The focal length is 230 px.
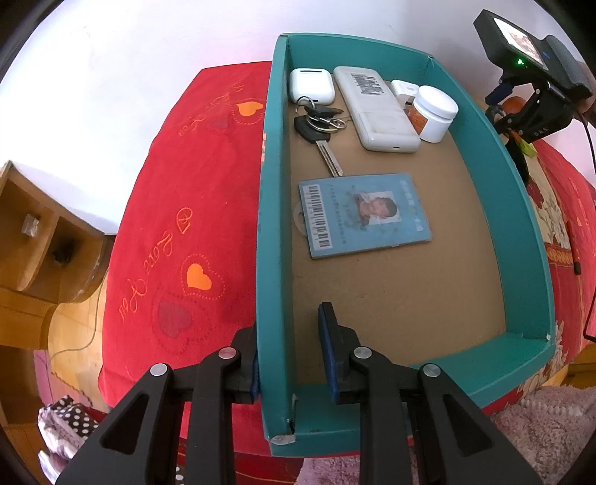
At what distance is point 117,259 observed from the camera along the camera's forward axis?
135mm

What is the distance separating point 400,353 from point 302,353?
0.192 ft

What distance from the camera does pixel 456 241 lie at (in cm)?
13.9

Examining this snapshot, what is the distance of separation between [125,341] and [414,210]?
0.222 meters

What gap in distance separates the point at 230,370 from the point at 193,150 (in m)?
0.170

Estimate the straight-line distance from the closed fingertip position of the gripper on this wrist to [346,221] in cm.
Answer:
5.9

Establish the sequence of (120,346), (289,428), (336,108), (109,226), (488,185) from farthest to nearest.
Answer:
(109,226) > (336,108) > (488,185) > (120,346) > (289,428)

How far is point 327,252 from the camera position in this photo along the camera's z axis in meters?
0.132

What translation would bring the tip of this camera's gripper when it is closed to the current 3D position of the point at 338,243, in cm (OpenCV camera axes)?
(2.4, -3.8, 0.3)

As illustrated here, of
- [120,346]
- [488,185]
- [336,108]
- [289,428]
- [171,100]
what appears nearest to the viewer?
[289,428]

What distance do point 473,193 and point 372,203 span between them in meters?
0.107

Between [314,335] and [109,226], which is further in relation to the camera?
[109,226]

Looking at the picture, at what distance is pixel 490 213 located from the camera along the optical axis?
14.1 cm

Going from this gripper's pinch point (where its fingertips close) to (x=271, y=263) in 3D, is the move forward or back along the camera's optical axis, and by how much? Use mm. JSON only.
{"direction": "back", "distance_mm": 48}

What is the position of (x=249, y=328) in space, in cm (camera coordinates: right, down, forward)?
(-2.1, 3.4, 9.2)

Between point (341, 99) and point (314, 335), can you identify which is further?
point (341, 99)

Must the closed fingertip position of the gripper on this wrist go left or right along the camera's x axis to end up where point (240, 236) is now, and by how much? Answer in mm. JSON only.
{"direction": "left", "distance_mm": 37}

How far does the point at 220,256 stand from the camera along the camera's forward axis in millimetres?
137

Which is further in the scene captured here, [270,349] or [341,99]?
[341,99]

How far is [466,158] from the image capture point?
16.1 cm

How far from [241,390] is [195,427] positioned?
2.2 cm

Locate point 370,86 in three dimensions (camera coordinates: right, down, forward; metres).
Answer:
(0.068, -0.154, 0.172)

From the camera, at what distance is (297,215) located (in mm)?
142

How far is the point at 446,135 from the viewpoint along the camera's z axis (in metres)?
0.176

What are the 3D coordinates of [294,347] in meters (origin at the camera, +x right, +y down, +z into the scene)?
(-0.002, 0.050, 0.109)

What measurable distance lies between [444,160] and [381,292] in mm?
137

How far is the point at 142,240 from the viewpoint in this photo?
140mm
